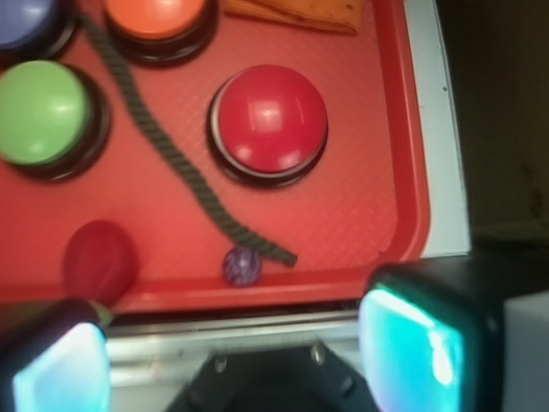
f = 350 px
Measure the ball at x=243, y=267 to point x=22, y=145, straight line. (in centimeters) 17
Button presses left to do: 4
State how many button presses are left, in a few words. 4 button presses
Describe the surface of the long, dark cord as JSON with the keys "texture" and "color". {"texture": "braided or twisted", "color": "dark olive green"}
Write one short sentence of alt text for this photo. Colorful dome buttons, a dark cord and a few small items sit on a red tray in front of a robot gripper.
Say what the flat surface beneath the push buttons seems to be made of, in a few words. Molded plastic
